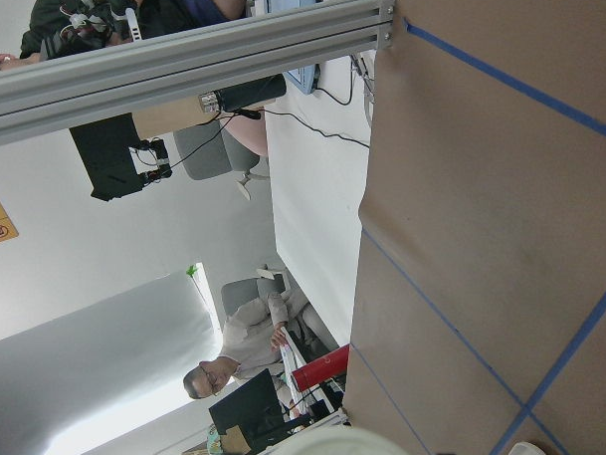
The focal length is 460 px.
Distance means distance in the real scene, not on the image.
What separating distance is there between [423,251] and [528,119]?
0.298 m

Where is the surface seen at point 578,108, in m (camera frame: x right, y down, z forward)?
(0.244, -0.106, 0.408)

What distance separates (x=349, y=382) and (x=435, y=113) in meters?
0.912

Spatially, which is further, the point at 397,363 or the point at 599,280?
the point at 397,363

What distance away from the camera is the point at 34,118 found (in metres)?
0.451

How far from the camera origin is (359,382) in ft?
3.956

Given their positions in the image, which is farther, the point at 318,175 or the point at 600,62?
the point at 318,175

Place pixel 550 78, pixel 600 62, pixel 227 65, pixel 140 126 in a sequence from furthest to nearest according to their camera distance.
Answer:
pixel 140 126 → pixel 227 65 → pixel 550 78 → pixel 600 62

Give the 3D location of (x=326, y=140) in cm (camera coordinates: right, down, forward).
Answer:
(5.8, -21.1, 111.9)

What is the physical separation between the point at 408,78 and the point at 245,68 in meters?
0.219

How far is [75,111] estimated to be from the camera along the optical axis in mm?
465

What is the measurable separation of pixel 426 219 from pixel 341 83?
1.376ft

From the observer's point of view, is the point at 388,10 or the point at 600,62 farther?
the point at 388,10

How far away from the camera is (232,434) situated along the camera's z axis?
2095 millimetres

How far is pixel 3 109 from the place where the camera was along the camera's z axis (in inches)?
16.85

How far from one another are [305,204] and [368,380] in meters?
0.538

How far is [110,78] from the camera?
0.458 meters

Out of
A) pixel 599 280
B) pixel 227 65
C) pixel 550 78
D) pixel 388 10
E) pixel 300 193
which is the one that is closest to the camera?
pixel 550 78

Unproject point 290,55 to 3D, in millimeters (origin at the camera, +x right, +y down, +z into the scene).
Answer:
(-15, -201, 534)

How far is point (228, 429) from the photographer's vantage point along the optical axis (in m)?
2.087

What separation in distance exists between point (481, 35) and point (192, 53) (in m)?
0.301

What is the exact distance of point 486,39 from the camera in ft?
1.543

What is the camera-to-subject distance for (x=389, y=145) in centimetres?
69.4
